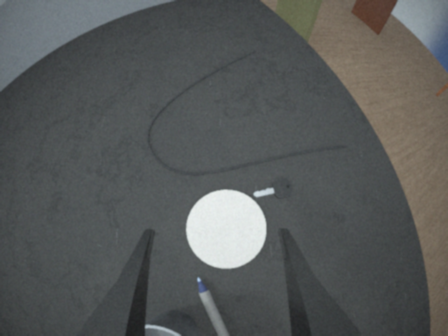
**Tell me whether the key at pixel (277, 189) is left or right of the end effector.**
right

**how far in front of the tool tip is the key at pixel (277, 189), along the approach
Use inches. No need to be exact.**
roughly 4 in

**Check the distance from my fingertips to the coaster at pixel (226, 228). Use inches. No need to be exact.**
roughly 5 in

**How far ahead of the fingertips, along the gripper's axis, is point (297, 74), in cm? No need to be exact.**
roughly 30 cm

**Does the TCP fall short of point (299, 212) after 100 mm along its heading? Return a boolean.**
false

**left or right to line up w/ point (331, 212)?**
right

